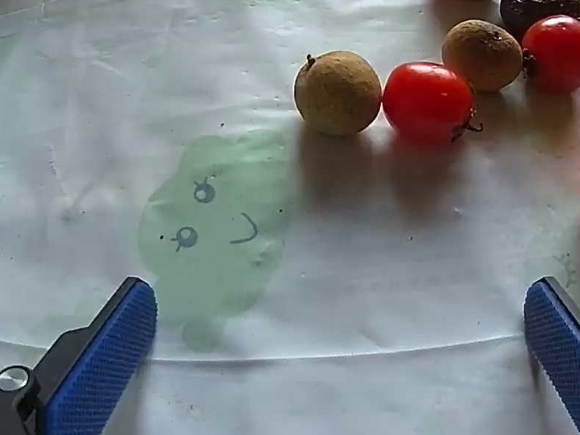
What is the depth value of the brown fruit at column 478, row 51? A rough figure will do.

~142 mm.

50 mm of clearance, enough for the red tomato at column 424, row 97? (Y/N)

Y.

